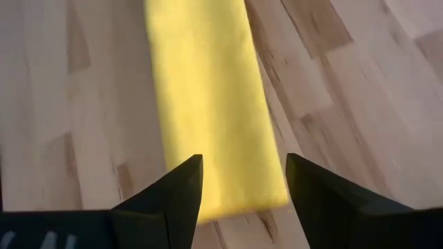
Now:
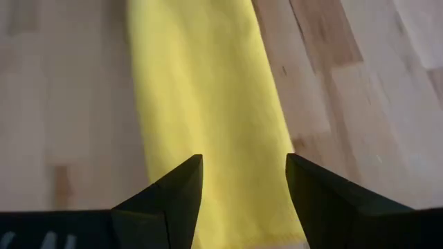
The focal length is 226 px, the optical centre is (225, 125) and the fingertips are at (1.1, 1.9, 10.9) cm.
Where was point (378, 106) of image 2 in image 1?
[373, 79]
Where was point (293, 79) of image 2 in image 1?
[294, 67]
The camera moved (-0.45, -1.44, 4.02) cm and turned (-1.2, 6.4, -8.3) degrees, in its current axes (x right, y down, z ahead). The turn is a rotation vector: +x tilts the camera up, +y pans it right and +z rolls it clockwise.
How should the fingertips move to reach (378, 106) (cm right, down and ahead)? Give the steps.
Match in image 1: (373, 79)
Lens distortion: small
Without the rotation = (373, 79) rotated by (1.2, -6.4, 8.3) degrees = (345, 96)
Shift in x = 345 - 378 = -33 px
Pixels from centre = 345 - 225 = 120 px
Depth = (focal length * move right - pixels from centre * move ahead) / shift = (226 * (-0.45) - 120 * 4.02) / (-33) = (-101.7 - 482.4) / (-33) = -584.1 / (-33) = 17.7 cm
Right of the camera = (x - centre x) * depth / focal length = (378 - 225) * 17.7 / 226 = 12.0 cm
Down from the camera = (y - centre y) * depth / focal length = (106 - 125) * 17.7 / 226 = -1.5 cm
Offset = (right, down, depth) - fingertips = (12.0, -1.5, 17.7) - (1.1, 1.9, 10.9) = (10.9, -3.4, 6.8) cm
Between the fingers? no
